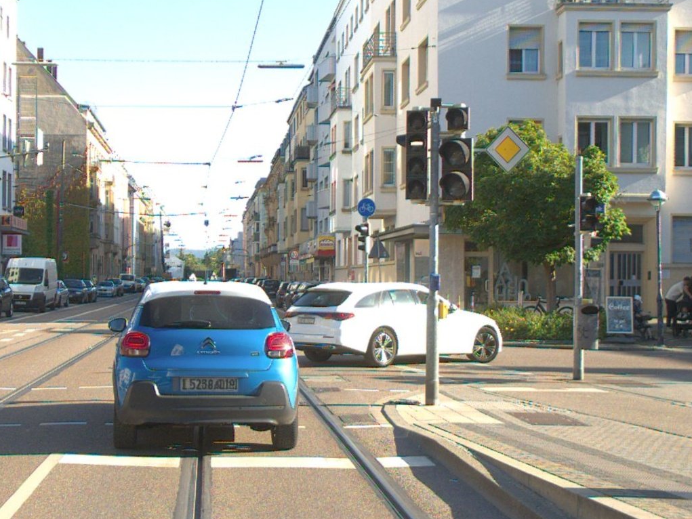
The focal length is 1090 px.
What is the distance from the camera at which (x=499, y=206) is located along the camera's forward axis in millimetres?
29897

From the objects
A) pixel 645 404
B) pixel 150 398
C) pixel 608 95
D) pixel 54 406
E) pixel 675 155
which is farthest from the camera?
pixel 675 155

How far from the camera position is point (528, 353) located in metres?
25.3

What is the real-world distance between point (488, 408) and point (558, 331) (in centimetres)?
1699

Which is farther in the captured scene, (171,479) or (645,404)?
(645,404)

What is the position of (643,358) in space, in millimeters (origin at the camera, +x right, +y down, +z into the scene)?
(6320, 2018, 24054)

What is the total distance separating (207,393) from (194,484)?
2.99 feet

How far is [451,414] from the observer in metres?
12.6

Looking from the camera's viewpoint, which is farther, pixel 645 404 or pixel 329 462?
pixel 645 404

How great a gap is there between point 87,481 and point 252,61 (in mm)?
32219

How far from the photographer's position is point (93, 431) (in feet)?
35.1

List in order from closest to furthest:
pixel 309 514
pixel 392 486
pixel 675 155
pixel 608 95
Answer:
pixel 309 514 < pixel 392 486 < pixel 608 95 < pixel 675 155

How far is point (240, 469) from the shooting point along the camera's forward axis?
8876mm

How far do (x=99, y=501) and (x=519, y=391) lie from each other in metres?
9.26

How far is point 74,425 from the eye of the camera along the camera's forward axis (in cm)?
1104

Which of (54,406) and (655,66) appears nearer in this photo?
(54,406)

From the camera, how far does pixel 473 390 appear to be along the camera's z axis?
16015 mm

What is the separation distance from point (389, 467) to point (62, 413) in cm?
476

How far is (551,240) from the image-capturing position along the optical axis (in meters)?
30.9

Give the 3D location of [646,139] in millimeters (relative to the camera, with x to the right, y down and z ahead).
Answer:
(10704, -4077, 40367)

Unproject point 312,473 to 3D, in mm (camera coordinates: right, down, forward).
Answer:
(-271, 1629, 8726)

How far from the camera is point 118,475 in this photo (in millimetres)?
8411

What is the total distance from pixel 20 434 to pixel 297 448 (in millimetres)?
2890
